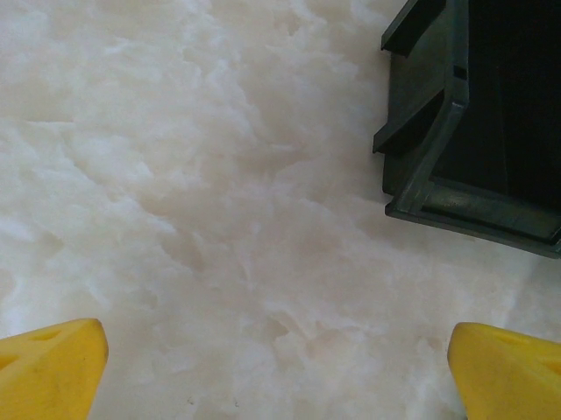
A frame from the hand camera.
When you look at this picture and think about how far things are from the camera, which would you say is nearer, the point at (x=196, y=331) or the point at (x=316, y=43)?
the point at (x=196, y=331)
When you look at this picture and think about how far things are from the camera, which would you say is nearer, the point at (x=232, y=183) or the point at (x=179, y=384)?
the point at (x=179, y=384)
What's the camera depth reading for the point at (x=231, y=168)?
20.3 centimetres
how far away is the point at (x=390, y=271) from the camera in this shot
20.8 centimetres
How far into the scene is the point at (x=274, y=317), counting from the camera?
18.3 centimetres
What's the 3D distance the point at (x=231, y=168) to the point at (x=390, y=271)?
11.4 centimetres
